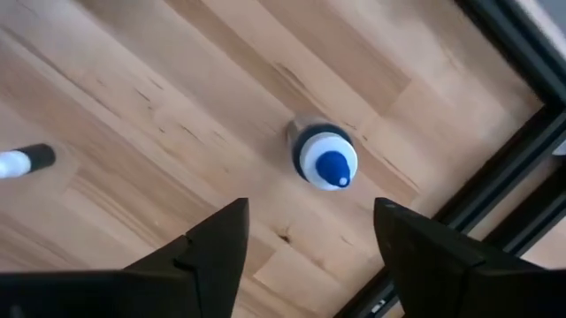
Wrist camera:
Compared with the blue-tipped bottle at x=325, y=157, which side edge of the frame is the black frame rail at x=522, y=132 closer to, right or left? right
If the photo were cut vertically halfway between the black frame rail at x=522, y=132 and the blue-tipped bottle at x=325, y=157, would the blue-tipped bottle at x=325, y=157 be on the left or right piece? left
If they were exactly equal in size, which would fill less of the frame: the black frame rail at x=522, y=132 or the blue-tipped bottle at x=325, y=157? the black frame rail
